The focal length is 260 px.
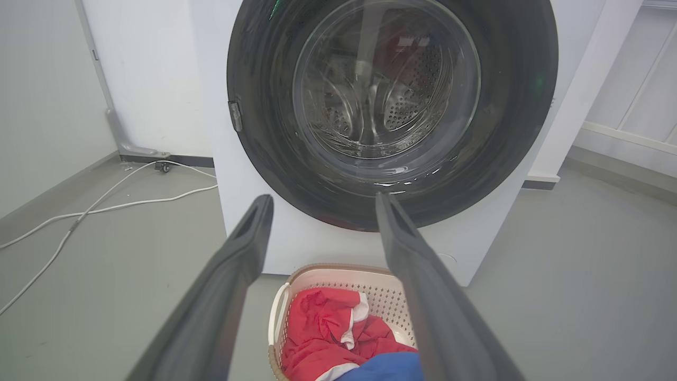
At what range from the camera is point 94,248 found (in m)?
0.737

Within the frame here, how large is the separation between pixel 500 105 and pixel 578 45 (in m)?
0.146

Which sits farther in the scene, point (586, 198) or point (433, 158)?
point (586, 198)

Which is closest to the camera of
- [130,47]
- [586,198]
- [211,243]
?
[211,243]

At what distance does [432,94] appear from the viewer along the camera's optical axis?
46.8 cm

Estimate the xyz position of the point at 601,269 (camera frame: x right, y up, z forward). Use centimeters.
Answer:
(85.2, -27.4, 78.2)

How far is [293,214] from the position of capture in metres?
0.559

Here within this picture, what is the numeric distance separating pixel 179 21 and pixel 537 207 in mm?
1556

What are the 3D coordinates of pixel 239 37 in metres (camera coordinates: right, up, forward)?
(-0.135, 0.206, 0.360)

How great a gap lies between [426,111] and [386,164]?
12.5 cm

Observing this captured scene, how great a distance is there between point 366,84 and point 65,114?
106.2 cm

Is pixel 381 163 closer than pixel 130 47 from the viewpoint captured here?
Yes

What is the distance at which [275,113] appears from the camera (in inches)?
16.96

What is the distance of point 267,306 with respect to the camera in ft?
2.016

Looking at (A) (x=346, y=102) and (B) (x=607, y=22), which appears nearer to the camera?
(A) (x=346, y=102)

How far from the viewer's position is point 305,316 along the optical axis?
19.23 inches

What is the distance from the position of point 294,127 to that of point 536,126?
1.296 ft

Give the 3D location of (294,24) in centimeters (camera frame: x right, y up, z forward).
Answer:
(-5.9, 22.8, 36.7)

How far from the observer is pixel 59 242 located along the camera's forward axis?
0.746 m

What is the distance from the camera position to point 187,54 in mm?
927

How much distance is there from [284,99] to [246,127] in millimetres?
80

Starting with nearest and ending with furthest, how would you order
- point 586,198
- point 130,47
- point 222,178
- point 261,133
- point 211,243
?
1. point 261,133
2. point 222,178
3. point 211,243
4. point 130,47
5. point 586,198

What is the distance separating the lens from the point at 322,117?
496 millimetres
